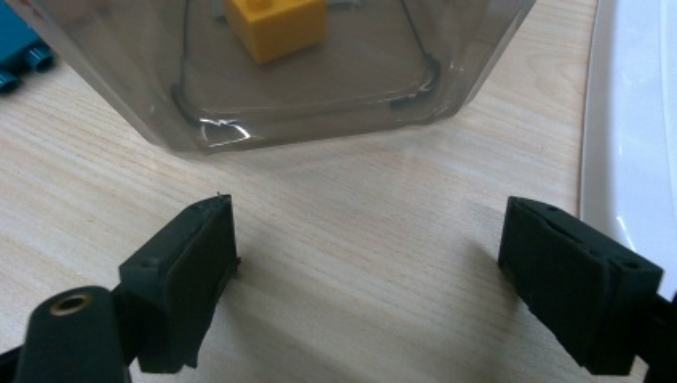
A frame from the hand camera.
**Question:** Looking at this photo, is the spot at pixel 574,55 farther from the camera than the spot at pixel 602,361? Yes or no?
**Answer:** Yes.

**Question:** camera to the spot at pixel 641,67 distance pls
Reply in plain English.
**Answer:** The spot at pixel 641,67 lies at roughly 13.0 cm from the camera.

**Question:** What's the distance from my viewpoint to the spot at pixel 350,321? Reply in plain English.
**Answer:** The estimated depth of the spot at pixel 350,321 from the camera is 9.5 cm.

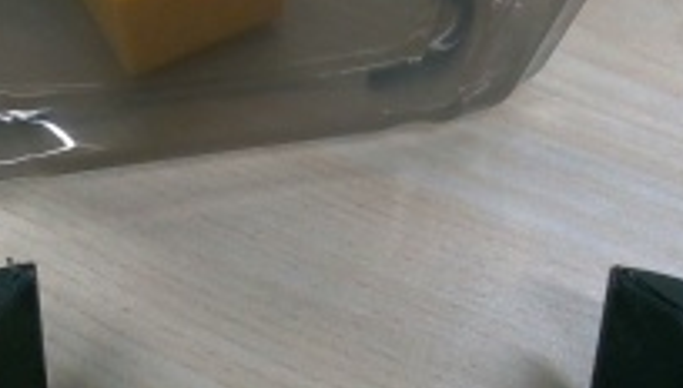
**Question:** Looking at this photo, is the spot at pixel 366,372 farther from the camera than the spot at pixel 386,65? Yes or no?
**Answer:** No.

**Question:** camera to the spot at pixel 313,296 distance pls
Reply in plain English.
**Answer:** The spot at pixel 313,296 lies at roughly 11.1 cm from the camera.

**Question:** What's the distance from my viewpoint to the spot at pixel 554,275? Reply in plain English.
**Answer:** The estimated depth of the spot at pixel 554,275 from the camera is 11.8 cm.

